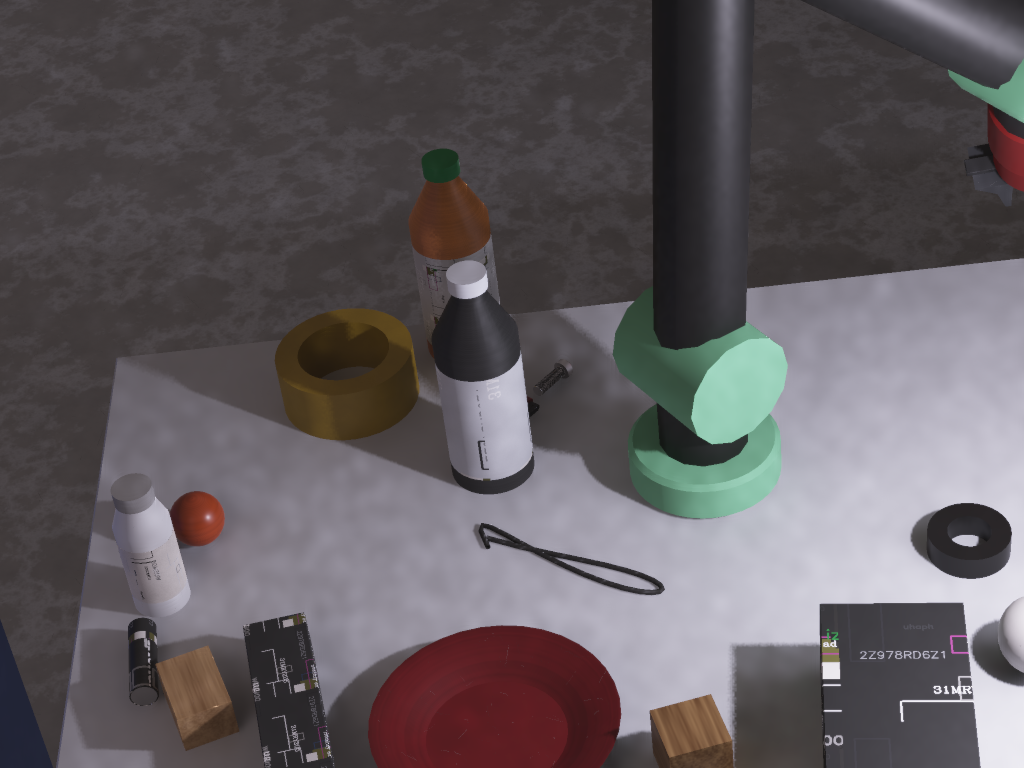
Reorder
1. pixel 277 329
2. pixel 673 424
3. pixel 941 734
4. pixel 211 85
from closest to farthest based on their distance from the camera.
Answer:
pixel 941 734
pixel 673 424
pixel 277 329
pixel 211 85

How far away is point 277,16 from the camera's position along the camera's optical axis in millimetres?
3863

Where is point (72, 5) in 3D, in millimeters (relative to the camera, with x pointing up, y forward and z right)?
(696, 3971, -809)

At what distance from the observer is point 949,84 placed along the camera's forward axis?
136.78 inches

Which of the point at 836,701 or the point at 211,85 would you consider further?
the point at 211,85

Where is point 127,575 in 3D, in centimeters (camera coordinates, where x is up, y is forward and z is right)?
(-14.3, 160.6, -28.6)

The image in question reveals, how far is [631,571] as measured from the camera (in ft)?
5.266

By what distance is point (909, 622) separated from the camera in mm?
1454

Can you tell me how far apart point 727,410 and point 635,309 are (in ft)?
0.340

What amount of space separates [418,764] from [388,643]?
12.7cm

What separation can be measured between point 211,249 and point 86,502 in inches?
22.55

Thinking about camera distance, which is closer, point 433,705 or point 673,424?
point 433,705

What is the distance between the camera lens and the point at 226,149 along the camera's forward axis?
3539mm

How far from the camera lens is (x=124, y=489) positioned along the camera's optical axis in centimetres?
156.6

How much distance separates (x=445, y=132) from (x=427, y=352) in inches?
67.67

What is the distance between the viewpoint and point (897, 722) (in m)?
1.388

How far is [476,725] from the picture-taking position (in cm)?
150.3

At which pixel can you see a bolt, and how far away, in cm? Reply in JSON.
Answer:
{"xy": [553, 376], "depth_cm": 177.9}
